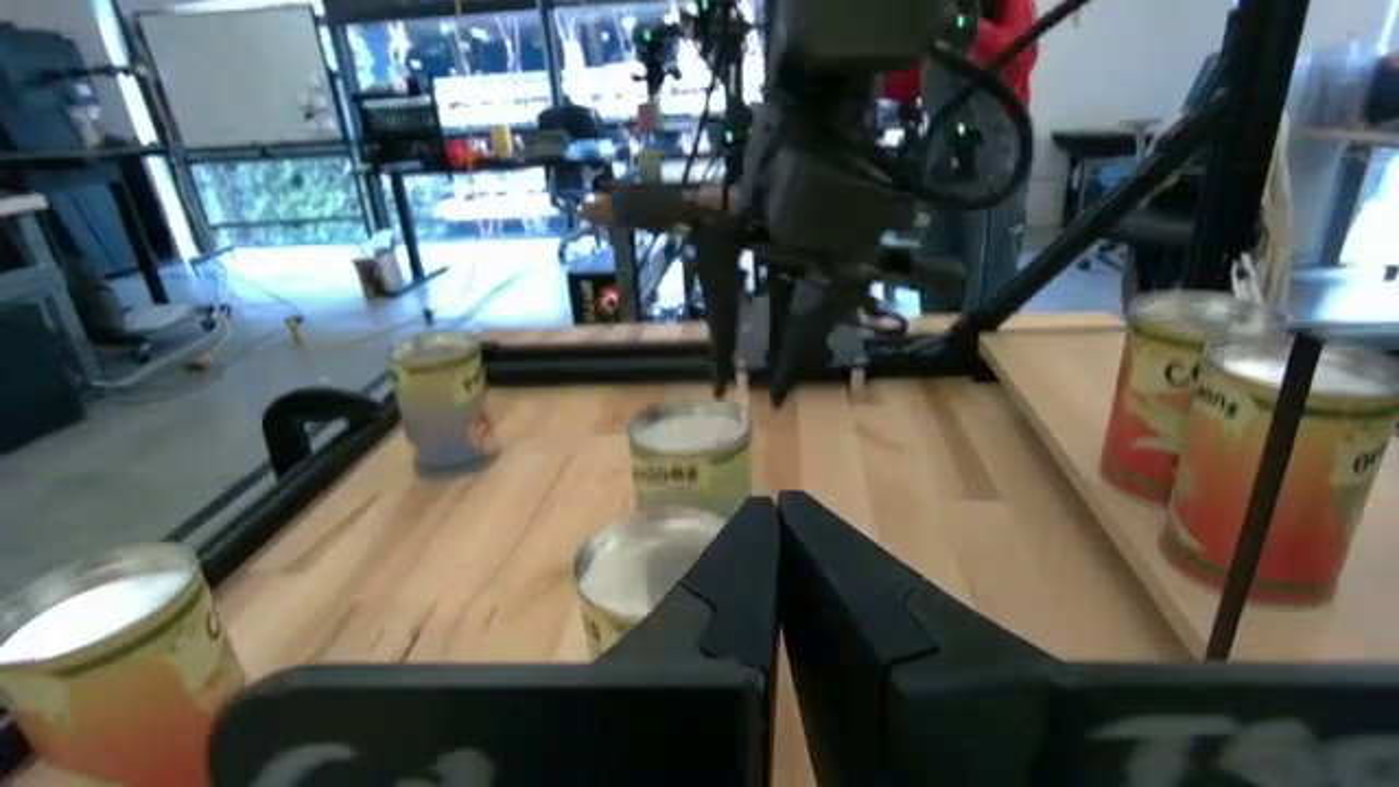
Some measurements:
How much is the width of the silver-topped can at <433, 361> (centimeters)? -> 5.8 cm
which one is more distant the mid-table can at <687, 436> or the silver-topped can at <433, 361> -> the silver-topped can
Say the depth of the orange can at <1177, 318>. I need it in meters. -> 0.349 m
